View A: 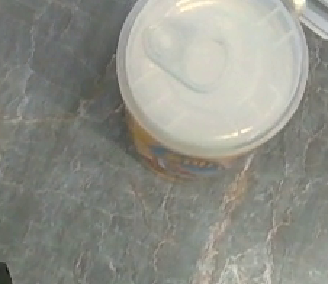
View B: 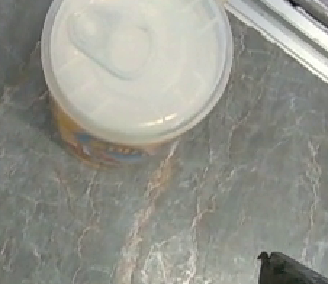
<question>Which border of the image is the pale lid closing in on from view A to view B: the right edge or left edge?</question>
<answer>Left edge.</answer>
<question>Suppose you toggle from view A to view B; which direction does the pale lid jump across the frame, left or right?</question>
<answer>Left.</answer>
